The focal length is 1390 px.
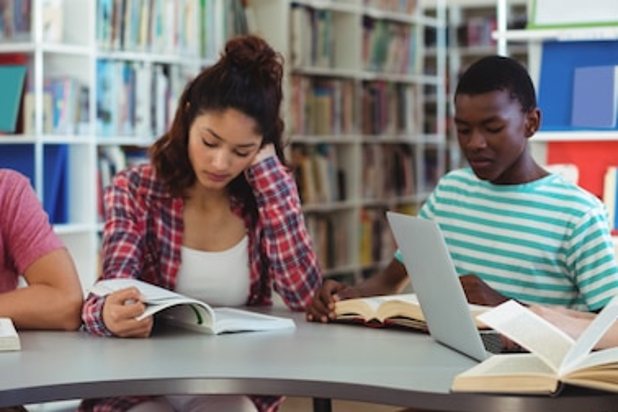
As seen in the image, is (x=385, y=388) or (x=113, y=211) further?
(x=113, y=211)

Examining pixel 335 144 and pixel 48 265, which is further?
pixel 335 144

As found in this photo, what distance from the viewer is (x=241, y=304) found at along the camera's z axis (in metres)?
2.74

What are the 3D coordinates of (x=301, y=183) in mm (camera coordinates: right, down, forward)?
(-34, -103, 6487)

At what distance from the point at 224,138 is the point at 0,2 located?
2.49 meters

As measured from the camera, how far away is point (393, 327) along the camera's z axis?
96.9 inches

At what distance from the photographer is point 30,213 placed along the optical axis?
2546 mm

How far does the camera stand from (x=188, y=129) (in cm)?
268

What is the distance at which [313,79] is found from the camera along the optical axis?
6.80 m

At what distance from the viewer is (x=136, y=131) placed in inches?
208

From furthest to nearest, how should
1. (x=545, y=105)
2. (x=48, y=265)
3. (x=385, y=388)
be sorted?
1. (x=545, y=105)
2. (x=48, y=265)
3. (x=385, y=388)

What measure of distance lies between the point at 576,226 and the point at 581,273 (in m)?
0.09

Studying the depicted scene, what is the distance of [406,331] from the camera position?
2.42m

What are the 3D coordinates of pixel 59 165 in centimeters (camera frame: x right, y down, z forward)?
(-86, -14, 487)

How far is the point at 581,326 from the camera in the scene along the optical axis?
210cm

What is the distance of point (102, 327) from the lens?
2.41m

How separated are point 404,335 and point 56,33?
9.22ft

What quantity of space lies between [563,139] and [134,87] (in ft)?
5.65

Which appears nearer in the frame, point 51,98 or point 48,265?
point 48,265

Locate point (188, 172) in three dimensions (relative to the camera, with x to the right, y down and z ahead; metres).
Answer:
(-0.23, -0.06, 2.70)

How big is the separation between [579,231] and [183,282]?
76 centimetres

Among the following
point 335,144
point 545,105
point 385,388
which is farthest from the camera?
point 335,144

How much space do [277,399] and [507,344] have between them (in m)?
0.59
